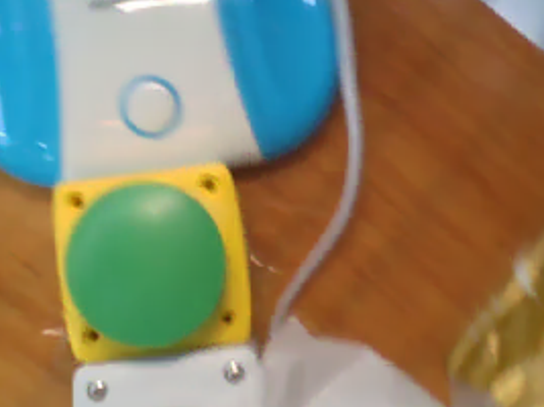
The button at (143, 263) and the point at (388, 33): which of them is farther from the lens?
the point at (388, 33)

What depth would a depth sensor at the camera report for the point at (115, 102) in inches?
~15.5 inches

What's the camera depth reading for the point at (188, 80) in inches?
~15.6 inches

